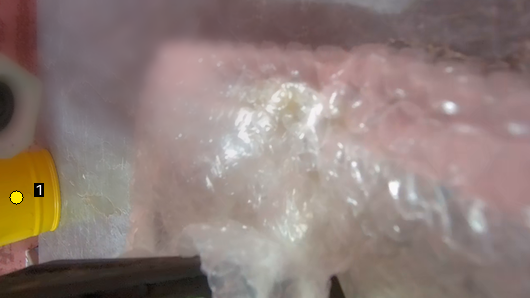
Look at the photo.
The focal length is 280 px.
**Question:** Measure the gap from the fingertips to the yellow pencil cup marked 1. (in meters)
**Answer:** The distance separating the yellow pencil cup marked 1 from the fingertips is 0.353 m.

